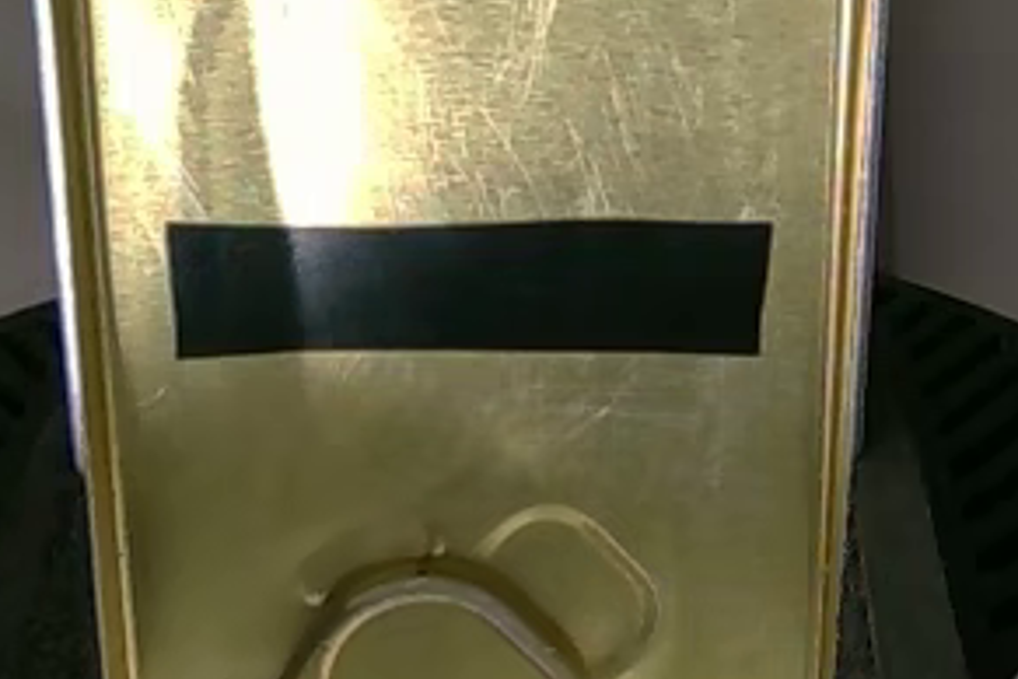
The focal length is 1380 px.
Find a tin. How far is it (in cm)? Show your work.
Position in the image: (484, 82)
Endpoints: (68, 350), (858, 350)
Span in pixels = 858 - 68 = 790 px
True span ≈ 5.3 cm
Distance = focal length * true span / span in pixels = 1380 * 5.3 / 790 = 9.3 cm
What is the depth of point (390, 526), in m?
0.095
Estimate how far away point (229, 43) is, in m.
0.090
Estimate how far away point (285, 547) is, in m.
0.095
